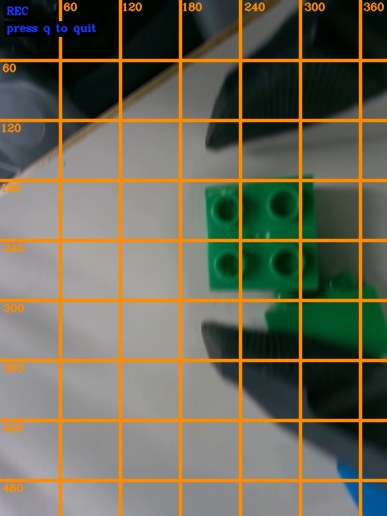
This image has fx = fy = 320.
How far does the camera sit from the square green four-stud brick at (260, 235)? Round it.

9 centimetres.

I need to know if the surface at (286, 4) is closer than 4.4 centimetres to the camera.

No.

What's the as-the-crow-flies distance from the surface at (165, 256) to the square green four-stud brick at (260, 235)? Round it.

4 centimetres.

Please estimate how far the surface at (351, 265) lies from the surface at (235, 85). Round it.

6 centimetres.

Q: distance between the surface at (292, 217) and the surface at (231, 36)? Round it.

7 centimetres.

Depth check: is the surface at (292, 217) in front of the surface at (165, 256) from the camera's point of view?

Yes.

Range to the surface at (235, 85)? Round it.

7 centimetres.

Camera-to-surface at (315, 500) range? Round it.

11 centimetres.

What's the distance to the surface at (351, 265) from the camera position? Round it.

9 centimetres.

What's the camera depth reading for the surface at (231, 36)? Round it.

10 centimetres.

